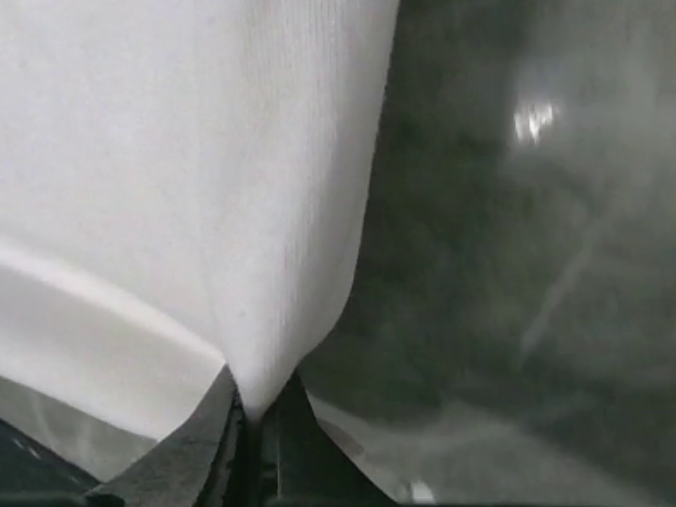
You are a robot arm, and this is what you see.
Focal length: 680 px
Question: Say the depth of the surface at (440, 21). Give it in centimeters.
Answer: About 12.4 cm

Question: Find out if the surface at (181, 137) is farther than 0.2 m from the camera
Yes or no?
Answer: No

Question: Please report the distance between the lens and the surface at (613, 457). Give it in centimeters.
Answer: About 13.9 cm

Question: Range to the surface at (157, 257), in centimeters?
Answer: About 17.1 cm

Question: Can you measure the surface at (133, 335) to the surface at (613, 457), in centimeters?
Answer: About 12.0 cm

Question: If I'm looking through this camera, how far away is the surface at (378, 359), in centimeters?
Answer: About 16.2 cm

